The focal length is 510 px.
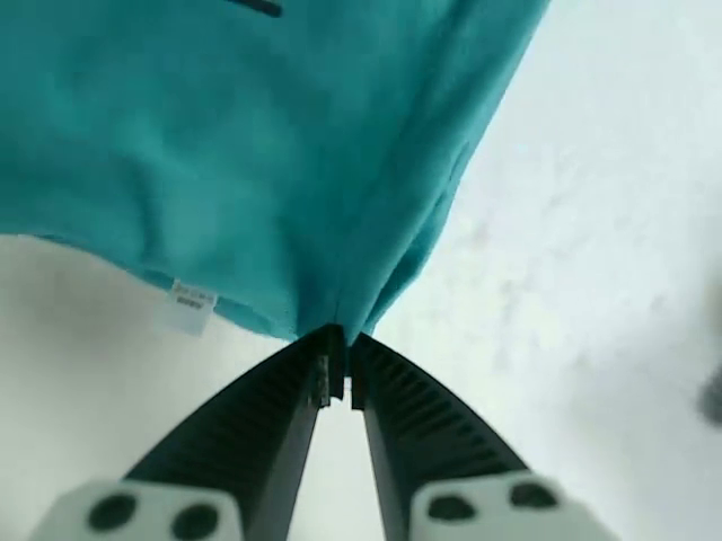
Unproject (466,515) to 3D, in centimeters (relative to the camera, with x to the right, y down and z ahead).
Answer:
(1.4, 3.6, 7.4)

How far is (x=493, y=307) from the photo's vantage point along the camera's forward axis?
7.30 inches

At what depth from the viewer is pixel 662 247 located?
175 mm

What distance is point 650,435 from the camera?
206 millimetres

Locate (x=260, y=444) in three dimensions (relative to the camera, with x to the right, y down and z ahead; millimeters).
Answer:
(-20, 31, 90)

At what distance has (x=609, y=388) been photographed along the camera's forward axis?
0.198m

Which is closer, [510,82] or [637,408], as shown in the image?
[510,82]

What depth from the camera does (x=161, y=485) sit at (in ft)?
0.259

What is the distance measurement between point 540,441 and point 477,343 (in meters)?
0.054

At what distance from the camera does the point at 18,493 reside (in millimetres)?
225

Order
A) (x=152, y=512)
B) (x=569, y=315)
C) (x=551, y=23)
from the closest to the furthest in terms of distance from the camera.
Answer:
(x=152, y=512) → (x=551, y=23) → (x=569, y=315)

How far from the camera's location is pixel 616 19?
14.9 cm

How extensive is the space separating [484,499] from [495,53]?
12.1 cm

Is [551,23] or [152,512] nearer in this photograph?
[152,512]

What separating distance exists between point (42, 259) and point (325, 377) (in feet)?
0.410

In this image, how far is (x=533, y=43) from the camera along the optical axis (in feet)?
0.497

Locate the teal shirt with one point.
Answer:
(261, 148)

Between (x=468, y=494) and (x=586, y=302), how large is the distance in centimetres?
12.6
